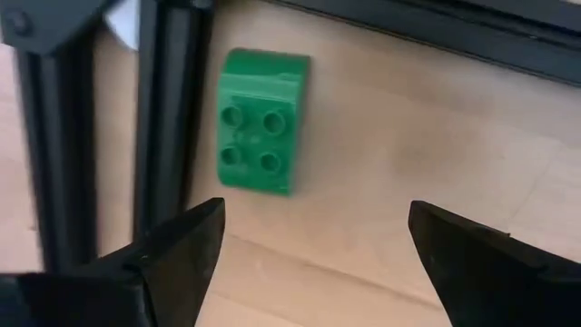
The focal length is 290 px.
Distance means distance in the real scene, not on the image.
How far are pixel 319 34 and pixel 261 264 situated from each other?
122mm

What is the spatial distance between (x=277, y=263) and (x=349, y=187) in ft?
0.20

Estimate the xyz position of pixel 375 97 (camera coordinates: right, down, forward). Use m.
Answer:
(0.034, -0.028, 0.122)

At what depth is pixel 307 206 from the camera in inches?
5.77

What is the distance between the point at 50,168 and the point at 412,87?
173 millimetres

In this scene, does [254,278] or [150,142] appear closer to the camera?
[150,142]

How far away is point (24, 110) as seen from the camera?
0.13m

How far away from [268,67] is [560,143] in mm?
119

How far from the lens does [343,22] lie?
0.11 meters

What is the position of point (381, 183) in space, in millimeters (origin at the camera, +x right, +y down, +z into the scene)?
(41, 8, 135)

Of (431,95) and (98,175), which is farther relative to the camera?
(98,175)

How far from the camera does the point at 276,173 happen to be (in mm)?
122

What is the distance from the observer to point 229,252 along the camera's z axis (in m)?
0.17

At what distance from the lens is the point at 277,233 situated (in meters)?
0.16

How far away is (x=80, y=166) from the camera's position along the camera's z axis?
0.15 meters

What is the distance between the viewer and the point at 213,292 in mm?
181

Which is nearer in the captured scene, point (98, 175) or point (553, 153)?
point (553, 153)

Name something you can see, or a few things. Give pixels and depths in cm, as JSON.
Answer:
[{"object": "green block", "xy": [261, 122], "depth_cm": 11.3}]
